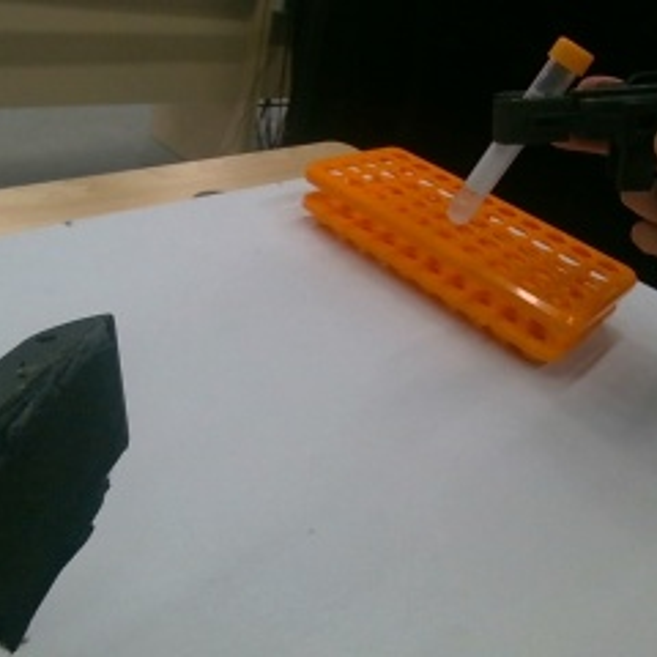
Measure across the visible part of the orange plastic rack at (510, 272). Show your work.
True size ≈ 24.1 cm
Edge pixels: (311, 170), (599, 322)
Apparent size = √((599 - 311)² + (322 - 170)²) = 326 px
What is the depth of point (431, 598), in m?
0.248
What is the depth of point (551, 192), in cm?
112.3
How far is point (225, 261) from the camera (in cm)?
42.2
